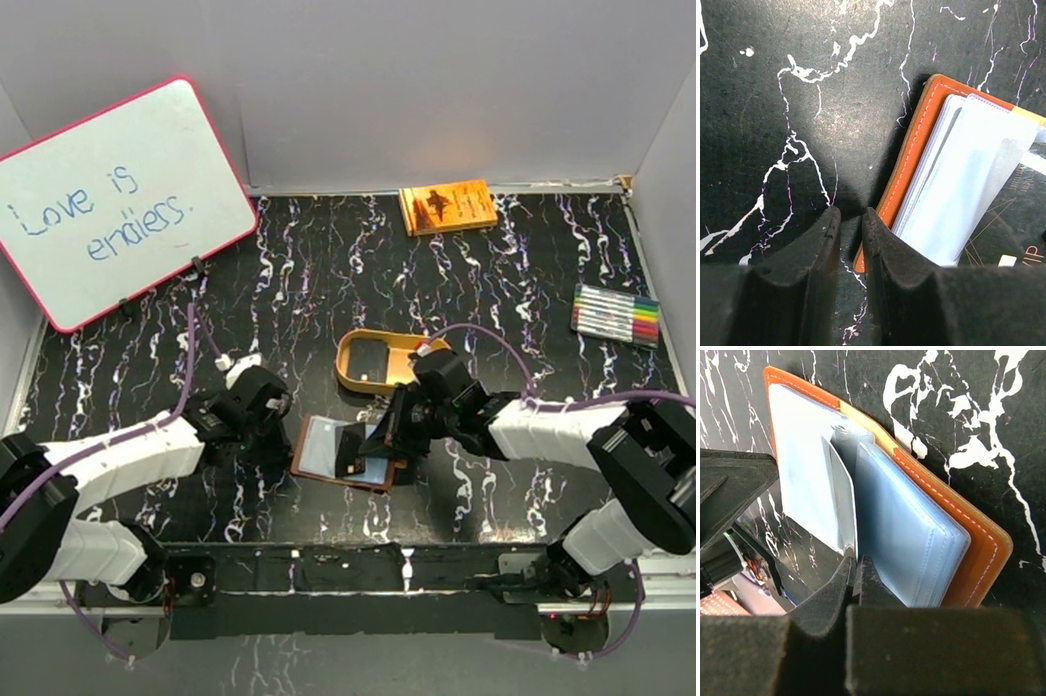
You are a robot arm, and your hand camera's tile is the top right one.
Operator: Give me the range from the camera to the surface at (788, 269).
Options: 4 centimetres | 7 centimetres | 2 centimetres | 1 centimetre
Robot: 7 centimetres
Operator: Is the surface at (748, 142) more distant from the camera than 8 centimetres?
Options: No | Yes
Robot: Yes
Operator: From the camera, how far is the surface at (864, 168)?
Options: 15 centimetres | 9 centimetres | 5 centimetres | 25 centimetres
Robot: 15 centimetres
